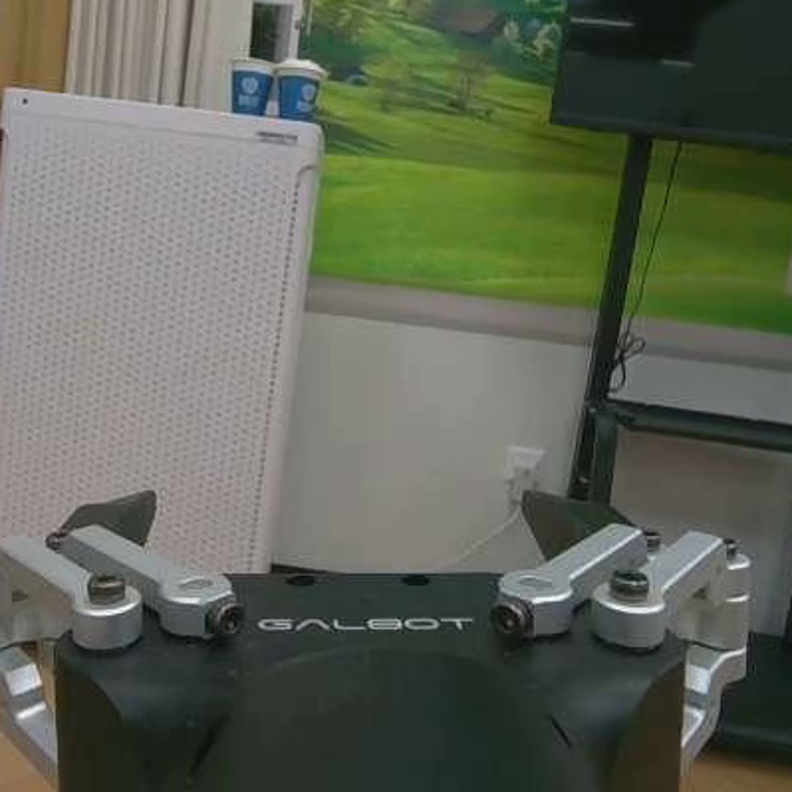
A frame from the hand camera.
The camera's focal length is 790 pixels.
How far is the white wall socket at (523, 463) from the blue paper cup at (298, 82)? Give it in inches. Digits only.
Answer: 40.0
